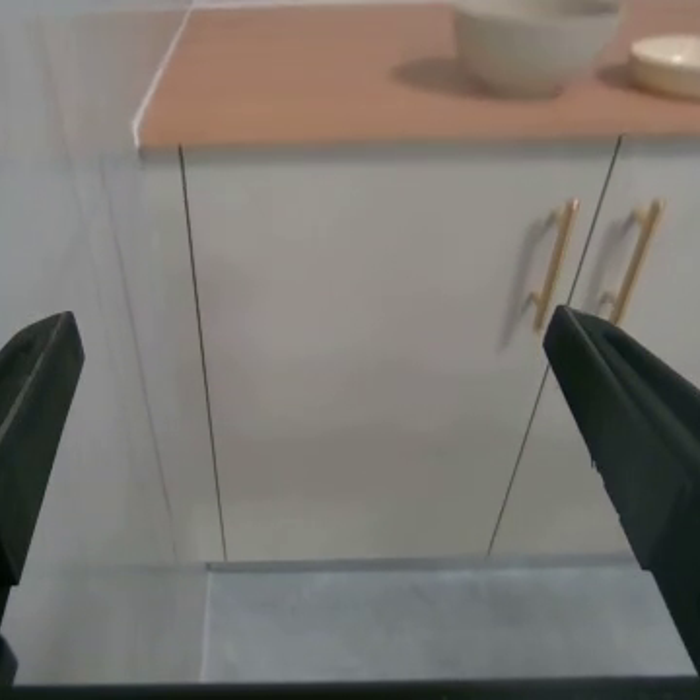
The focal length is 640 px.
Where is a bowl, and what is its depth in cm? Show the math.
Pixel: (529, 41)
Edges: (457, 48), (603, 48)
Apparent span = 603 − 457 = 146 px
Physical span ≈ 11.8 cm
Depth = focal length × physical span / apparent span = 640 × 11.8 / 146 = 51.7 cm
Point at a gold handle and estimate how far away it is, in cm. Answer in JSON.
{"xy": [564, 240], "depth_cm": 57.7}
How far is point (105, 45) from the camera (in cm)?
38.8
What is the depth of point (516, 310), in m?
0.636
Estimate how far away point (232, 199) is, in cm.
53.7
